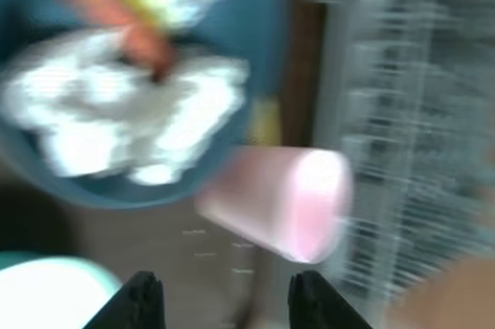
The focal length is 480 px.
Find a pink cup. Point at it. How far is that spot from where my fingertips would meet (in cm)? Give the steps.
Where the fingertips would meet: pixel (216, 295), depth ≈ 9.5 cm
Pink cup: pixel (279, 197), depth ≈ 29.6 cm
Forward = object depth − fingertip depth = 29.6 − 9.5 = 20.1 cm
Right of the fingertips ≈ 3.7 cm
Down from the fingertips ≈ 1.1 cm
Distance = √(forward² + right² + down²) = √(20.1² + 3.7² + 1.1²) = 20.5 cm
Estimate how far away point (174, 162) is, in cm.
25.2
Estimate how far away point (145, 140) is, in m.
0.249
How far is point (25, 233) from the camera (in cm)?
25.5
